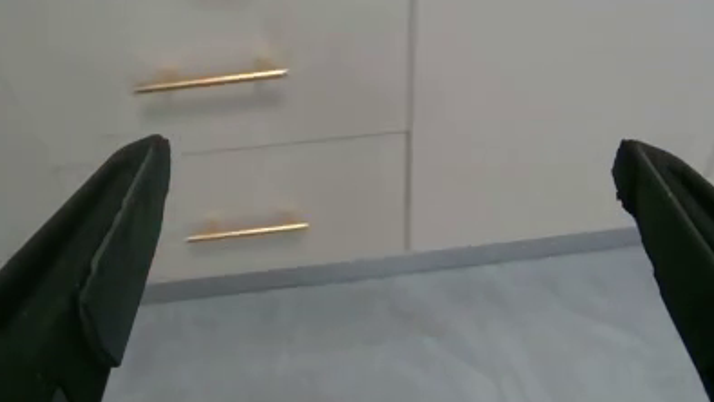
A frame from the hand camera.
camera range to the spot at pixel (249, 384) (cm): 82.8
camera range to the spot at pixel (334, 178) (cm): 74.9
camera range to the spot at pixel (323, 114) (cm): 67.1
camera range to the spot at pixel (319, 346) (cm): 85.6
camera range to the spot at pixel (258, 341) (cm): 86.4
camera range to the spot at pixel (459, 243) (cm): 88.4
